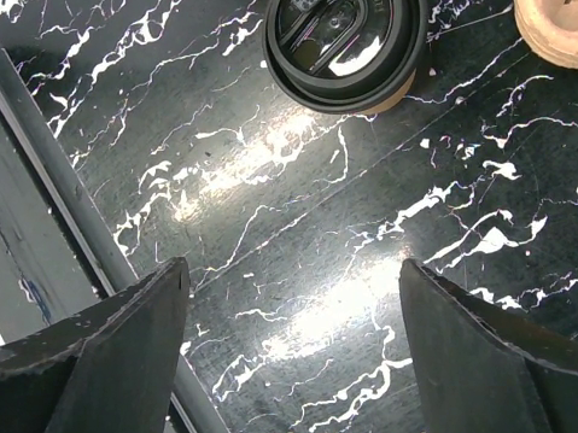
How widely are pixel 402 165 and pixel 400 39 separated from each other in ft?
0.397

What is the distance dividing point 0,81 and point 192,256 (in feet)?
0.867

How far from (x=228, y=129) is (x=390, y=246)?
0.155 metres

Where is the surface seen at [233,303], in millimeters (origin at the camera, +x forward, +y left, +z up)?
(381, 44, -69)

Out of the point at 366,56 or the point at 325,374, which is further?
the point at 325,374

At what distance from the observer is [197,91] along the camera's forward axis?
383 millimetres

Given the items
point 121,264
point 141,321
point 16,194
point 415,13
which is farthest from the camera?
point 16,194

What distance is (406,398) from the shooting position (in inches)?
13.30

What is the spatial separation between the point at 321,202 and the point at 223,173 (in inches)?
3.30

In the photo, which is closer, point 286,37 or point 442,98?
point 286,37

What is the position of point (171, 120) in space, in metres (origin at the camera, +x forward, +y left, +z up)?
(0.392, 0.097, 0.080)

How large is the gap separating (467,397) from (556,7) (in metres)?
0.264

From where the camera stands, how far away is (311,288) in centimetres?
35.8

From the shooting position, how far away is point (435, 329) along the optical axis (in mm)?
110

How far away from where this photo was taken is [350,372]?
35.1 cm

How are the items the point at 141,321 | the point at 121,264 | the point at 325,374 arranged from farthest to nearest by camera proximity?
1. the point at 121,264
2. the point at 325,374
3. the point at 141,321

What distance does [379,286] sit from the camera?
0.341 meters

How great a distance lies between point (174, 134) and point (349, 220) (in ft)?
0.533

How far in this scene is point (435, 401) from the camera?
0.111 meters

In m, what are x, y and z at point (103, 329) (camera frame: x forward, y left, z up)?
(0.091, 0.035, -0.022)

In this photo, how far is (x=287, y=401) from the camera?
369mm

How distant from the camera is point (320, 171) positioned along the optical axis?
1.154ft

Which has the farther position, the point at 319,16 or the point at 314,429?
the point at 314,429
